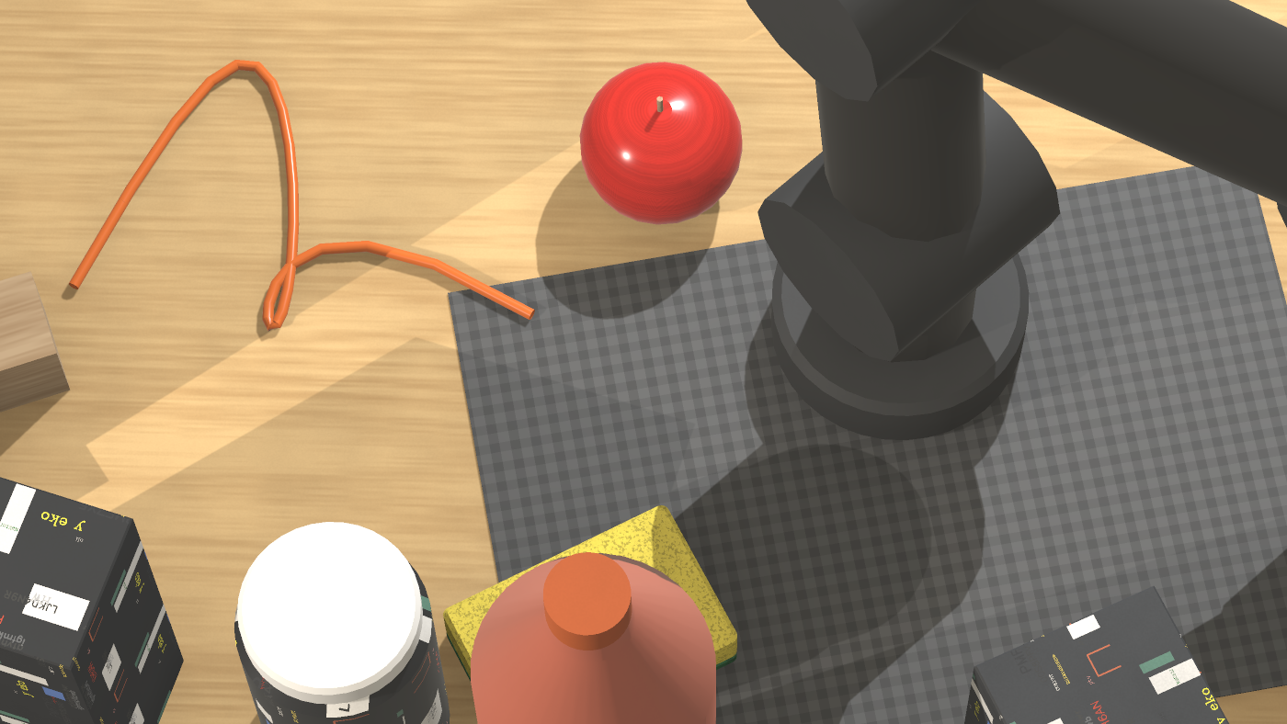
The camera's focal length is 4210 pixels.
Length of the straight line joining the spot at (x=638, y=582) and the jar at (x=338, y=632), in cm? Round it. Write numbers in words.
Seventeen centimetres
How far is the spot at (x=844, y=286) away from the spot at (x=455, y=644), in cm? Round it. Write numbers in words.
Twenty-two centimetres
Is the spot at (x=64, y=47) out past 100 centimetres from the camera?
Yes
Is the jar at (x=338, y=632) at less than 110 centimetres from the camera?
No
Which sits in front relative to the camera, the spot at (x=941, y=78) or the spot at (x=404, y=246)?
The spot at (x=941, y=78)
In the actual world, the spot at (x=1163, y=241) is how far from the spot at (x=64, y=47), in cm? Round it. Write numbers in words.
Forty-nine centimetres
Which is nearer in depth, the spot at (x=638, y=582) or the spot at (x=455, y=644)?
The spot at (x=638, y=582)
